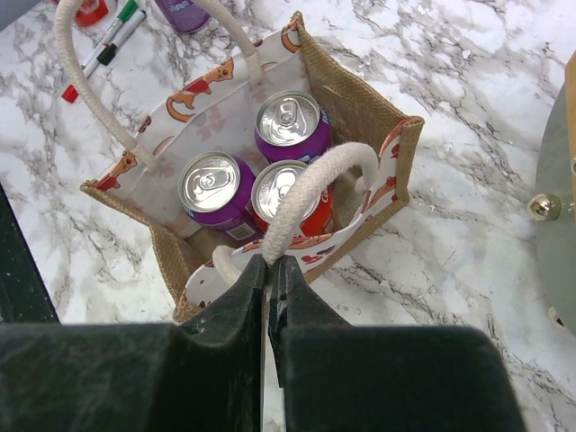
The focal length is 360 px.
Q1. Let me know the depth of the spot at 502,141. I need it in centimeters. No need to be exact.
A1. Approximately 36 centimeters.

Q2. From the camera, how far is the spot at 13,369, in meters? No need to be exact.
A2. Approximately 0.03 meters.

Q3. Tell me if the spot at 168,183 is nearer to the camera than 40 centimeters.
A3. Yep.

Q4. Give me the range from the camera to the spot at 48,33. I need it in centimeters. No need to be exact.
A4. Approximately 58 centimeters.

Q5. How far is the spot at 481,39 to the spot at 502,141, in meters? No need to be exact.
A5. Approximately 0.14 meters.

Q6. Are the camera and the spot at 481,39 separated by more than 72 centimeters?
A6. Nope.

